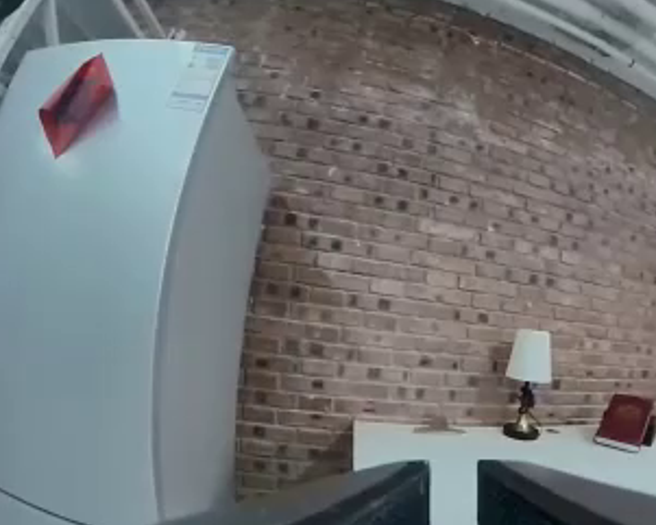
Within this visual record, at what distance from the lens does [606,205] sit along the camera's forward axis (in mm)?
1090

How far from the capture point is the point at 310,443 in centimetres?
104.1

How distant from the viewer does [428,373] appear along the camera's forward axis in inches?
41.26

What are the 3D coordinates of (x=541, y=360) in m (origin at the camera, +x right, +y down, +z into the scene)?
(0.676, 0.322, 0.870)

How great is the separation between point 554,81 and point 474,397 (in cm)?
147.5

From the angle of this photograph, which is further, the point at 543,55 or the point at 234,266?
the point at 543,55

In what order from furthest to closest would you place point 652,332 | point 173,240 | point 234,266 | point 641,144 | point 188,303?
point 641,144 > point 652,332 > point 234,266 > point 188,303 > point 173,240

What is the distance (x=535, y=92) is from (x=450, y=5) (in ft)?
1.895

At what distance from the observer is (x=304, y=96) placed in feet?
3.955

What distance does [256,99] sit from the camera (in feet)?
3.984

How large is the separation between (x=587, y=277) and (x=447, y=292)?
0.638 m

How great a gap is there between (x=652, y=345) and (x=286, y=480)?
1.695 metres

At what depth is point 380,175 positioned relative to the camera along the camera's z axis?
1.150 meters

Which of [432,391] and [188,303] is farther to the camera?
[432,391]

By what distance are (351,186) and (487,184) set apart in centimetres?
50.9

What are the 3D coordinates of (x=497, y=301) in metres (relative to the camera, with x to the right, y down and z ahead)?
(0.607, 0.140, 1.066)

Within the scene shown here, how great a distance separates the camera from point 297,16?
4.149 feet

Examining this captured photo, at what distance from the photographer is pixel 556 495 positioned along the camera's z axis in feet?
0.175

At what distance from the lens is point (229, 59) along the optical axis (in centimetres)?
55.8

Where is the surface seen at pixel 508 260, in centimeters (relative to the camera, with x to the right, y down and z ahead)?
(66.0, -1.8, 108.4)

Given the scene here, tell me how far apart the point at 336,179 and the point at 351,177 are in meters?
0.053

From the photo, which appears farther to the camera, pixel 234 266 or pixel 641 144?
pixel 641 144

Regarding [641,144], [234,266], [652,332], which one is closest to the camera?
[234,266]
